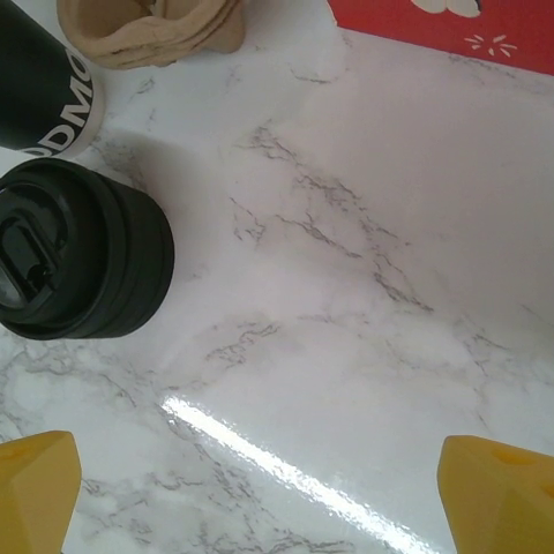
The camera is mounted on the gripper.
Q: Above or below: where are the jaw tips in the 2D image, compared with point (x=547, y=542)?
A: Above
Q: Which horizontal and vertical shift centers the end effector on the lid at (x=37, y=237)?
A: Left 10.1cm; up 0.4cm
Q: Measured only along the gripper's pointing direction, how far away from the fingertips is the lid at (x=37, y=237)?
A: Roughly 12.3cm
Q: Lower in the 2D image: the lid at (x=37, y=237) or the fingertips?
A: The fingertips
